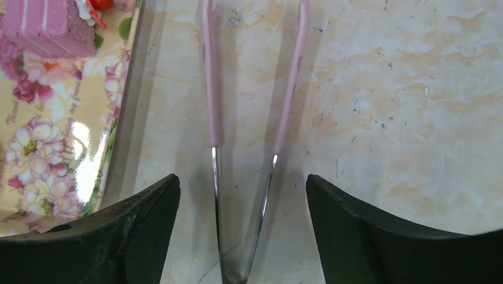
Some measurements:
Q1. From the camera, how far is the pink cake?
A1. 136 mm, roughly.

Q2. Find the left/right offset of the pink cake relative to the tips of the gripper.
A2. It's 107 mm to the left.

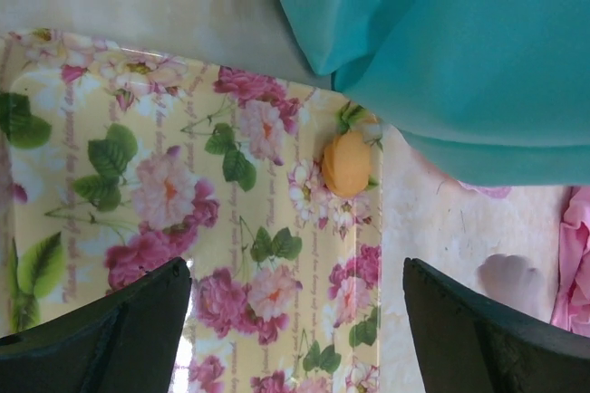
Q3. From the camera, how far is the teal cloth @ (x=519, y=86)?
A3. 130 mm, roughly.

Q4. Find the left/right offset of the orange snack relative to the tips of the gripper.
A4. It's 30 mm to the right.

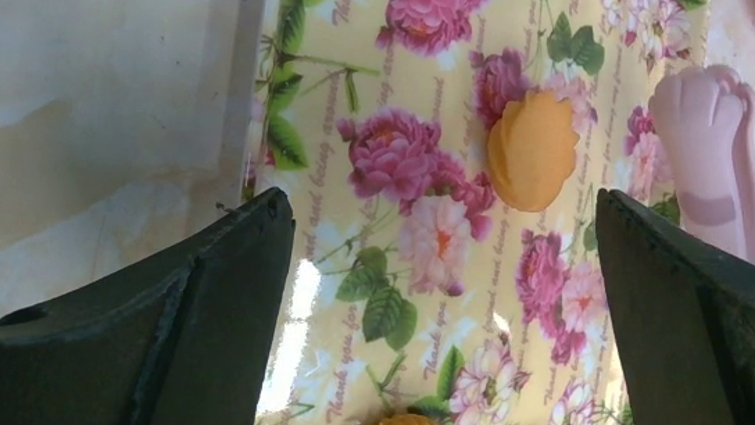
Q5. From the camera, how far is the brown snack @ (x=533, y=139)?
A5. 198 mm, roughly.

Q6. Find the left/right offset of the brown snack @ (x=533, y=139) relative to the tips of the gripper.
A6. It's 30 mm to the right.

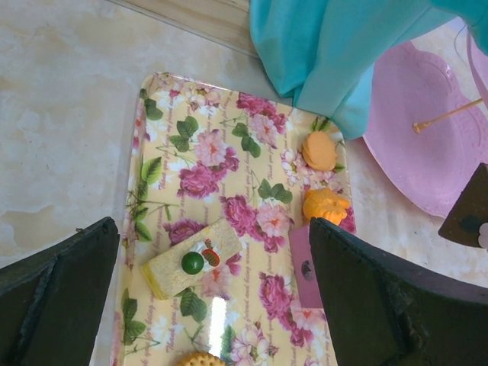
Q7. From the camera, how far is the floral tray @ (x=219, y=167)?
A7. 287 mm, roughly.

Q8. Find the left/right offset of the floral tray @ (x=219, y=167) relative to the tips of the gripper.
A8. It's 6 mm to the right.

